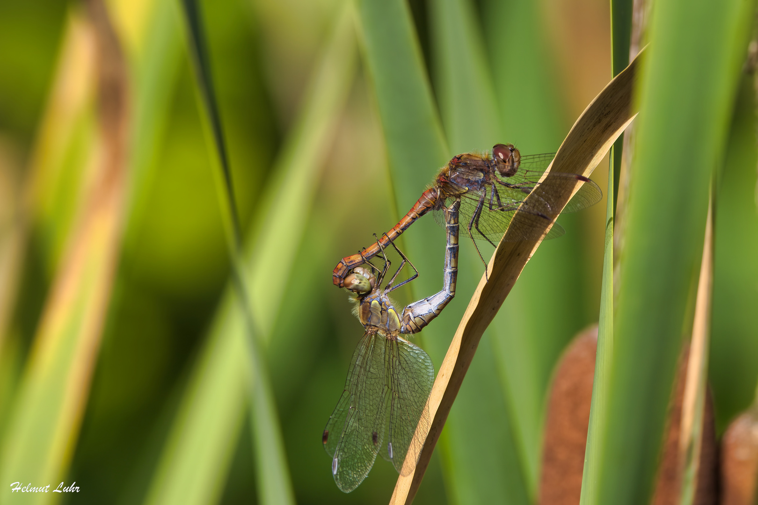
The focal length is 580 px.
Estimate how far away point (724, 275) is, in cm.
12.0
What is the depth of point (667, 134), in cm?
4.8
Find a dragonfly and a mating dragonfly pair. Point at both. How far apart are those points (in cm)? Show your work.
Dragonfly: at (387, 371), depth ≈ 10.6 cm
Mating dragonfly pair: at (382, 343), depth ≈ 10.7 cm
Difference in the image plane ≈ 0.5 cm
Depth difference = 10.7 − 10.6 = 0.1 cm
Total distance = √(difference in the image plane² + depth difference²) = √(0.5² + 0.1²) = 0.5 cm
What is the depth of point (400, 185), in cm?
7.7
